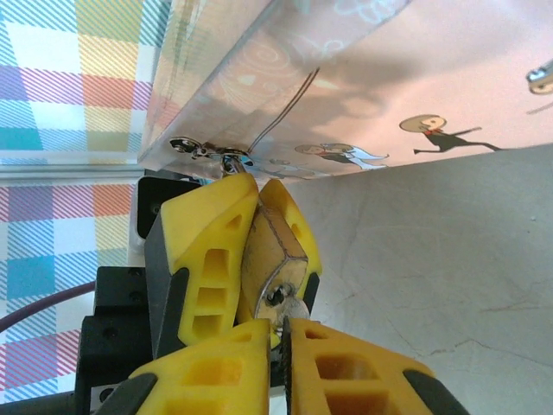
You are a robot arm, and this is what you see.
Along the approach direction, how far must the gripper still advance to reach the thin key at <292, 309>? approximately 0.016 meters
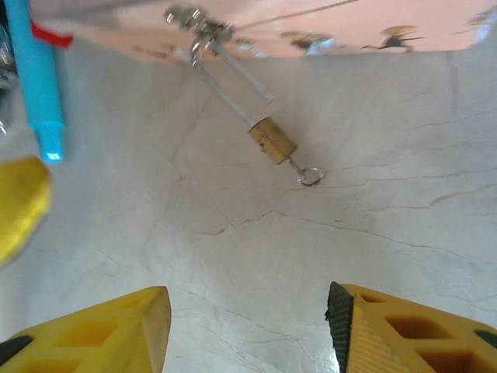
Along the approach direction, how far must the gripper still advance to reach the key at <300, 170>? approximately 0.111 meters
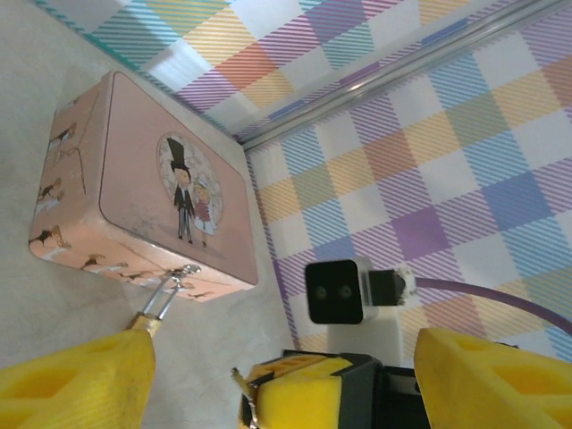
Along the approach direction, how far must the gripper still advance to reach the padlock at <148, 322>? approximately 0.200 meters
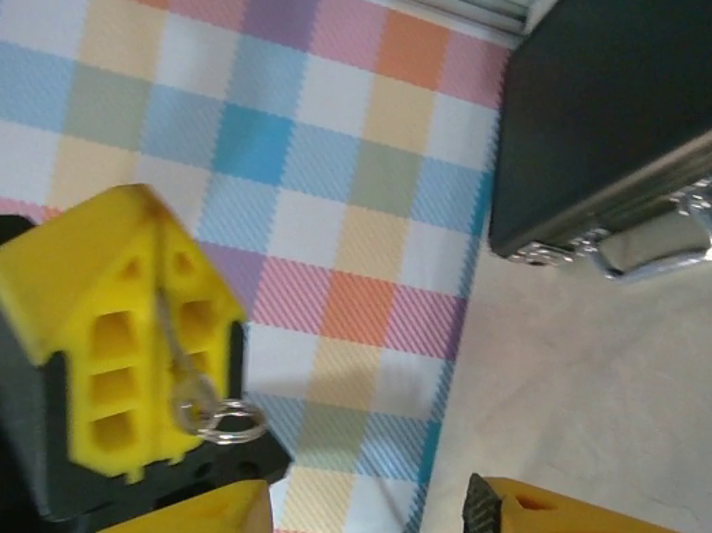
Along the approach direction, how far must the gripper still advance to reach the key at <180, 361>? approximately 0.036 meters
